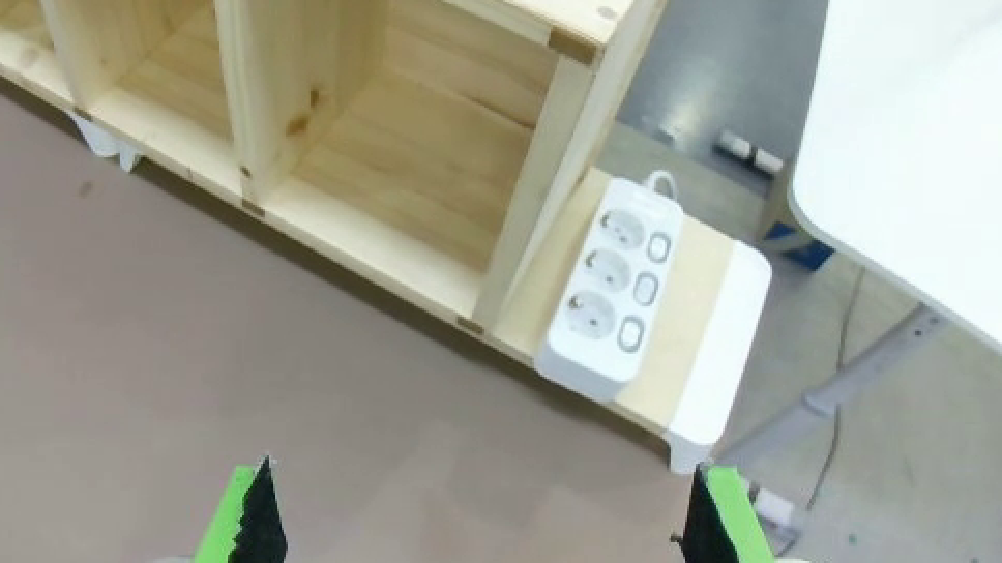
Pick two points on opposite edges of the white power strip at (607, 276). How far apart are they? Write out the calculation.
Physical size: about 6.9 cm
Edges: (576, 264), (660, 299)
Size in pixels = sqrt((660 - 576)^2 + (299 - 264)^2) = 91 px
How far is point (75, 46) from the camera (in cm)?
52.9
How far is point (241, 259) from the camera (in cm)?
61.0
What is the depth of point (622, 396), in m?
0.542
